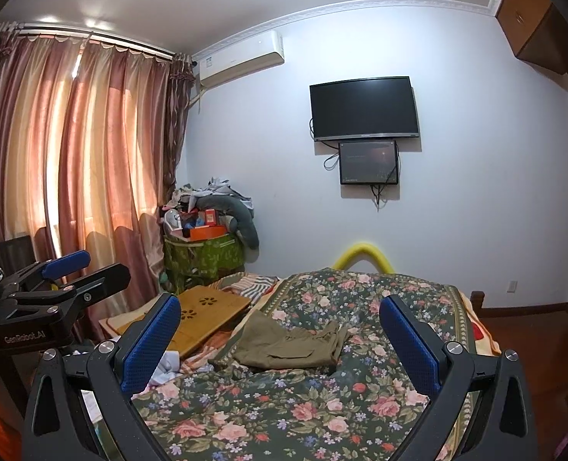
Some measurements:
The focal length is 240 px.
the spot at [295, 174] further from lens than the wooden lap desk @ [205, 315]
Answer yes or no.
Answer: Yes
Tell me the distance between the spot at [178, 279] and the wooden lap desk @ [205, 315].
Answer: 1.17 m
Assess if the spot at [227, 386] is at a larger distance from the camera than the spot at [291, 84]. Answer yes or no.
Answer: No
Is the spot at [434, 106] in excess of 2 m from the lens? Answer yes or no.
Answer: No
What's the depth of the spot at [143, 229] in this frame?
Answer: 1.70 m
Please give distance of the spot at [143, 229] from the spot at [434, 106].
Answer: 2.37 m
